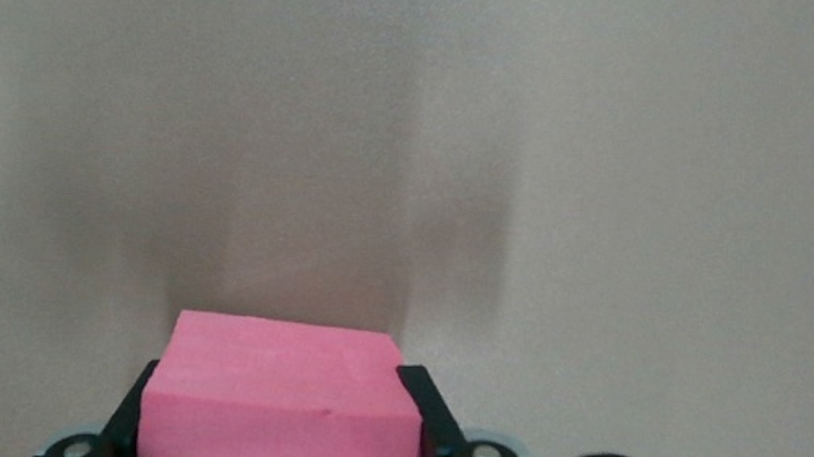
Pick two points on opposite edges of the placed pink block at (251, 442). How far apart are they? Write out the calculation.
True span ≈ 5.4 cm
Edge pixels: (139, 434), (417, 454)
Span in the image = √((417 − 139)² + (454 − 434)²) = 279 px
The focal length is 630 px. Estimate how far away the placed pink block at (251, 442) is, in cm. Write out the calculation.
Depth = focal length × true span ÷ span in the image = 630 × 5.4 ÷ 279 = 12.2 cm
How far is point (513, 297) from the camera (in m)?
0.18
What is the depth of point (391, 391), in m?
0.14
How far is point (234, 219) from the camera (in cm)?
18.0
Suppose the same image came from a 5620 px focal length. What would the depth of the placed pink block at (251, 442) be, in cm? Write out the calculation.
Depth = focal length × true span ÷ span in the image = 5620 × 5.4 ÷ 279 = 108.8 cm
